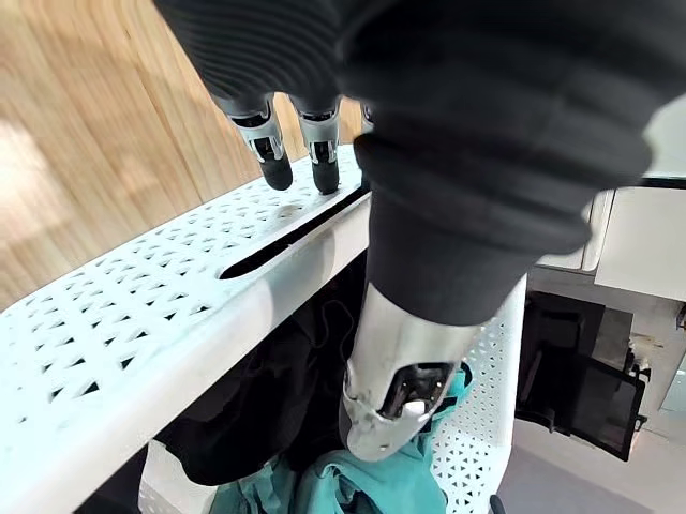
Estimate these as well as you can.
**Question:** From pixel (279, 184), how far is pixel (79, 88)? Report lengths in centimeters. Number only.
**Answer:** 8.8

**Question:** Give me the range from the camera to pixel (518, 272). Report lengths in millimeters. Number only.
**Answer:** 64

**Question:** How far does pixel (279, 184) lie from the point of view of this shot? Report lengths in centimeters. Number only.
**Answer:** 16.7

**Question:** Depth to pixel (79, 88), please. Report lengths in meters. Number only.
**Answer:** 0.133

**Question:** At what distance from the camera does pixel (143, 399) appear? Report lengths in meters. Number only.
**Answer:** 0.079

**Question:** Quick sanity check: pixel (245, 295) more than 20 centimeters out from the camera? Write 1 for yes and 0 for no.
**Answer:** 0

